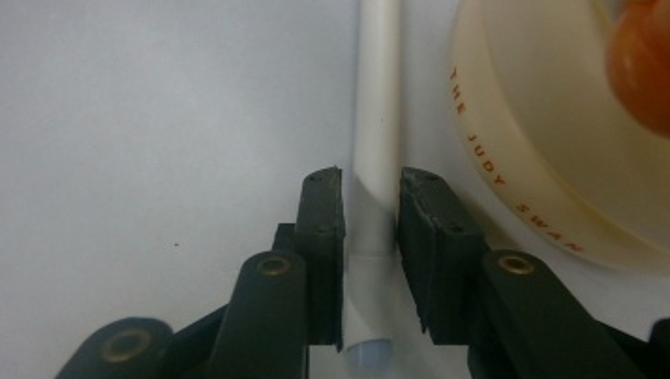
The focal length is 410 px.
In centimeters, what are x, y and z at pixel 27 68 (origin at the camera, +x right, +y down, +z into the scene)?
(-10.0, -3.9, 13.0)

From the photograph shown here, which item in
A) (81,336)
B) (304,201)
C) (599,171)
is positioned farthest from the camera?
(81,336)

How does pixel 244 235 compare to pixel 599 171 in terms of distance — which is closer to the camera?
pixel 599 171

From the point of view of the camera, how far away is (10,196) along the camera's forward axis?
124mm

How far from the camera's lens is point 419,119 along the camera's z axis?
0.398 feet

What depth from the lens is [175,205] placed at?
0.399ft

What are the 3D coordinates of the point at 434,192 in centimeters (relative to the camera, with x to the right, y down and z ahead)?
(2.1, 0.1, 8.6)

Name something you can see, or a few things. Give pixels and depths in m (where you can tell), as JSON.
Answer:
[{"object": "cream ringed holder", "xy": [537, 158]}, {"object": "white pen", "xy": [378, 66], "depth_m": 0.114}]

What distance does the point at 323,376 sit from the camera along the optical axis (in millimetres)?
114

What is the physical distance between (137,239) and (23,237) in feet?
0.118

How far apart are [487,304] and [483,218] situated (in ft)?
0.182

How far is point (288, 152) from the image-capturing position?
122 mm

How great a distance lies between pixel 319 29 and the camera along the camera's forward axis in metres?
0.127

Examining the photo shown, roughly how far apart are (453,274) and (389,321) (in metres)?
0.022

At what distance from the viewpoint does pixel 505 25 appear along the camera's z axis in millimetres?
70

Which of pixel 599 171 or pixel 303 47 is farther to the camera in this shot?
pixel 303 47

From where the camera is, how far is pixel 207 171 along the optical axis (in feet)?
0.402

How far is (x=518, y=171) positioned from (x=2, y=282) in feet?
0.482
